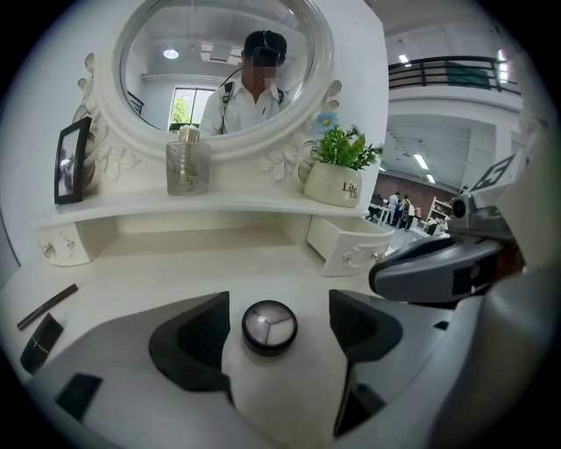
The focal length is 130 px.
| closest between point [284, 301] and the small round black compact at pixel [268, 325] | small round black compact at pixel [268, 325] |
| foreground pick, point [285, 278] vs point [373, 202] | point [285, 278] |
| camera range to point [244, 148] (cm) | 22.7 |
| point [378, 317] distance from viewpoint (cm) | 4.2 |
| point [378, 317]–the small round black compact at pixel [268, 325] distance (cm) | 9.0 |
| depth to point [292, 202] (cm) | 21.8 |
